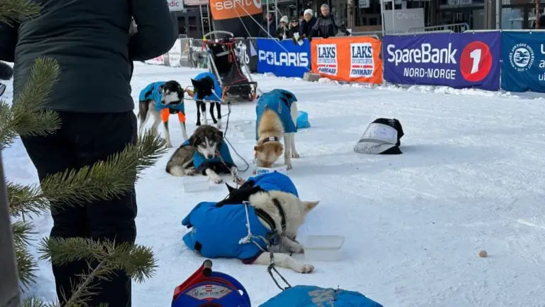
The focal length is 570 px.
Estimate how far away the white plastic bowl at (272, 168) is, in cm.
535.2
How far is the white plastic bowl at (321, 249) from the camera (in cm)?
345.1
